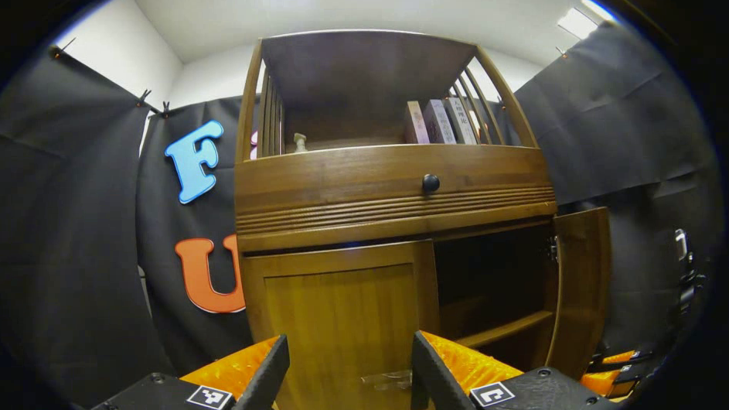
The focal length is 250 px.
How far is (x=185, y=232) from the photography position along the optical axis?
0.627 metres

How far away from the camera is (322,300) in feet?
0.947

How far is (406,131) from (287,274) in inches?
23.04

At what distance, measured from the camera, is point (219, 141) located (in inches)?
28.99

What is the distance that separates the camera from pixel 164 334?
0.502m

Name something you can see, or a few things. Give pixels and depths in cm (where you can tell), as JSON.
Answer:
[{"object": "dark knob", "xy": [430, 184], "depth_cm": 32.7}, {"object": "shelf", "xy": [504, 329], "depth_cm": 34.7}, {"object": "clear handle", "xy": [388, 380]}, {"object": "shoe cabinet", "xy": [395, 202], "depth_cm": 32.7}]

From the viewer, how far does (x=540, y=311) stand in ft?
1.199

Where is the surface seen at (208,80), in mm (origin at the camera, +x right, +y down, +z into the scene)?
(-1021, -992, 1216)

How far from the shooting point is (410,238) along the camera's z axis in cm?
32.4

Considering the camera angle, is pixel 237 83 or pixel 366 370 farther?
pixel 237 83

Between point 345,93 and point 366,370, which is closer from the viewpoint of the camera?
point 366,370

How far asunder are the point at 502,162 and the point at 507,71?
181.3 centimetres

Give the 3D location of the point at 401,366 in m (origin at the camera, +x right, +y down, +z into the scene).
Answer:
(0.057, 0.263, 0.285)

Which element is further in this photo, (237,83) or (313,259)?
(237,83)

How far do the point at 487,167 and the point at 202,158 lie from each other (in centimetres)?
82.6

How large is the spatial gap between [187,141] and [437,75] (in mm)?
875

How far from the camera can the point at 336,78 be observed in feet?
2.012

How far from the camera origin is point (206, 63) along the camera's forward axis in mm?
1255
